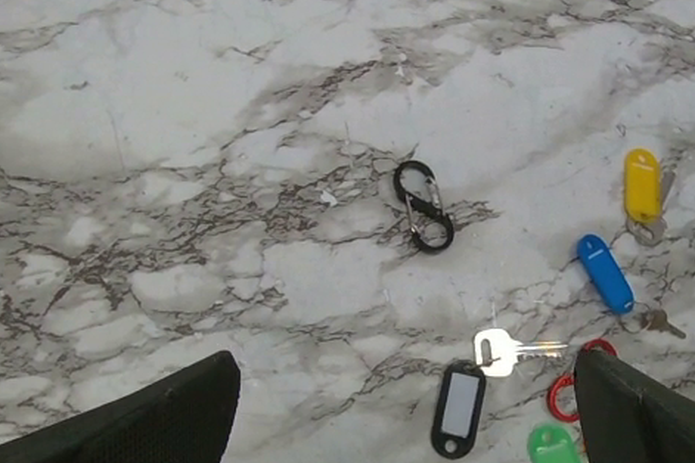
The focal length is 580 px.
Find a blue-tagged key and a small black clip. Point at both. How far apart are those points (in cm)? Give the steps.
Blue-tagged key: pixel (608, 277), depth ≈ 31.9 cm
Small black clip: pixel (434, 211), depth ≈ 30.0 cm
Offset across the image ≈ 10.2 cm
Depth offset = 31.9 − 30.0 = 1.9 cm
Distance = √(offset across the image² + depth offset²) = √(10.2² + 1.9²) = 10.4 cm
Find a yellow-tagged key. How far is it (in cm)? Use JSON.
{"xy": [644, 202], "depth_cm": 33.8}
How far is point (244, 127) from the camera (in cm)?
28.9
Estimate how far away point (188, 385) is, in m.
0.117
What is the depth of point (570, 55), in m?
0.353
